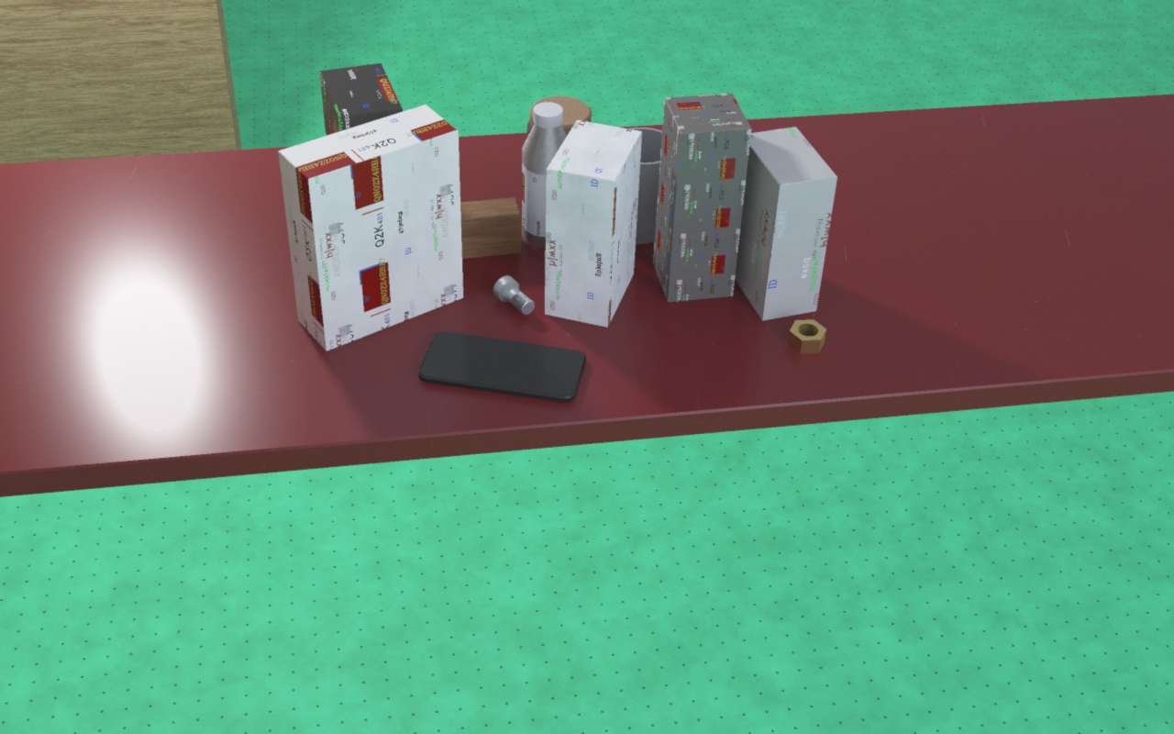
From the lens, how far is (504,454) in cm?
257.7

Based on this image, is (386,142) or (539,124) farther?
(539,124)

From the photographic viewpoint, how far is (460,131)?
340.7 centimetres

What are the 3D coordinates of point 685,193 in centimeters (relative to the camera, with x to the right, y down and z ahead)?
(9.5, -16.8, 144.3)

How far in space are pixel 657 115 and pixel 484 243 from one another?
78.60 inches

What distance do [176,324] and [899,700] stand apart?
4.073 ft

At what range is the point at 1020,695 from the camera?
7.234 feet

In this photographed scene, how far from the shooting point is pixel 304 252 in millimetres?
1398

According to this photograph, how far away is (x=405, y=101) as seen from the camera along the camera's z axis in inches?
138.04

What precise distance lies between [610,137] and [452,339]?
0.248 meters

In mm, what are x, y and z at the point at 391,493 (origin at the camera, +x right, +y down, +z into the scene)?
(-327, 211, 2496)

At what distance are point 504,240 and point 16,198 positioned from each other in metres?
0.546

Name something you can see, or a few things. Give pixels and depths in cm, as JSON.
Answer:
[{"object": "nut", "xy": [806, 337], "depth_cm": 145.9}]

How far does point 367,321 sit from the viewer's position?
145.8 centimetres

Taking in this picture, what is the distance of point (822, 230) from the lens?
1.454 m

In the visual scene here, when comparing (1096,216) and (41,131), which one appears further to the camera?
(41,131)

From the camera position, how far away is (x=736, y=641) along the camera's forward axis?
227.0 centimetres
